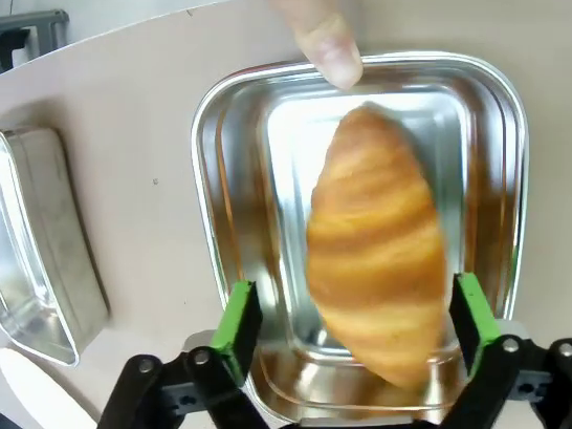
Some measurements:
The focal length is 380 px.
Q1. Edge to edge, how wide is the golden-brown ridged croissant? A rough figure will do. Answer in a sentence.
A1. The real-world width of the golden-brown ridged croissant is close to 58 mm.

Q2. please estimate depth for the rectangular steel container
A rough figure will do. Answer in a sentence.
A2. The scene depth at the rectangular steel container is 145 mm.

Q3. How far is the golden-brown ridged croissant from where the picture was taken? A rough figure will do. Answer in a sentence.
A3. From the lens, the golden-brown ridged croissant is about 147 mm away.

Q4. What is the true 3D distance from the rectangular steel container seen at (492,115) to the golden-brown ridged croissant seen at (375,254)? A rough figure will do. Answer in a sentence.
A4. The 3D distance between the rectangular steel container and the golden-brown ridged croissant comes to 74 mm.

